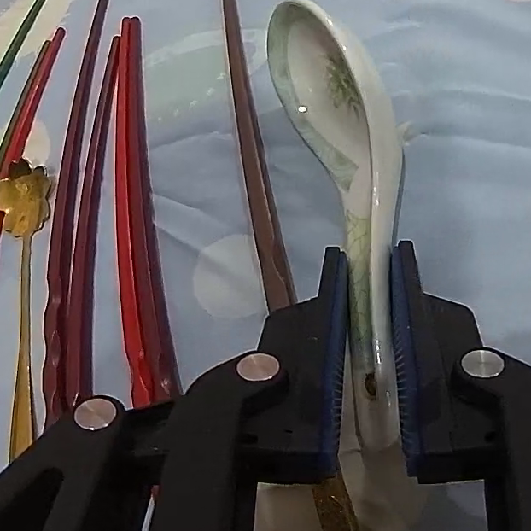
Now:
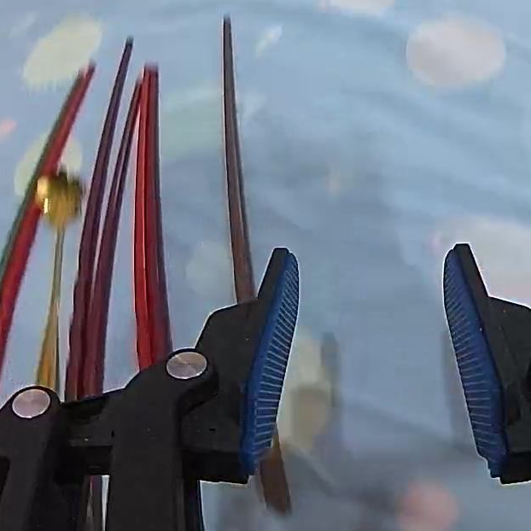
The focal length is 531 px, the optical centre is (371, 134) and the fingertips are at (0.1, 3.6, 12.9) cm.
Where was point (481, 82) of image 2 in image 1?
out of view
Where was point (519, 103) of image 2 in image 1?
out of view
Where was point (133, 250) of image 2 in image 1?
[117, 258]
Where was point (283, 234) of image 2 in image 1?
[328, 220]
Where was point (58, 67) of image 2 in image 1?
[22, 40]
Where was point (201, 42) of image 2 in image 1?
out of view
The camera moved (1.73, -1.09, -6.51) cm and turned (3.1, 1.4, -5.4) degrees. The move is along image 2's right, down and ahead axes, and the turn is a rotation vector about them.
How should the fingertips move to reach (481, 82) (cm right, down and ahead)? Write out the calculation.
In image 1: out of view, so can't triangulate
Depth by eye ~ 23.5 cm
Right of the camera = (x - centre x) * depth / focal length = (481 - 371) * 23.5 / 531 = 4.9 cm
Down from the camera = (y - centre y) * depth / focal length = (82 - 134) * 23.5 / 531 = -2.3 cm
Offset = (right, down, depth) - fingertips = (4.9, -2.3, 23.5) - (0.1, 3.6, 12.9) = (4.8, -5.9, 10.6) cm
Between the fingers? no
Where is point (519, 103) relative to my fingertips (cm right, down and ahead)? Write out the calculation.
In image 1: out of view, so can't triangulate
Depth by eye ~ 22.4 cm
Right of the camera ~ 6.4 cm
Down from the camera ~ -1.3 cm
Offset = (right, down, depth) - fingertips = (6.4, -1.3, 22.4) - (0.1, 3.6, 12.9) = (6.3, -4.9, 9.5) cm
Between the fingers? no
